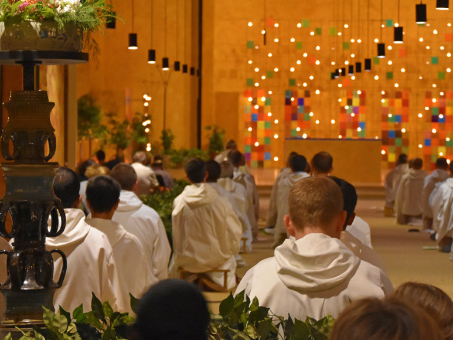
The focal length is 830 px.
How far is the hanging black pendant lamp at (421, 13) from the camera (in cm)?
1294.5
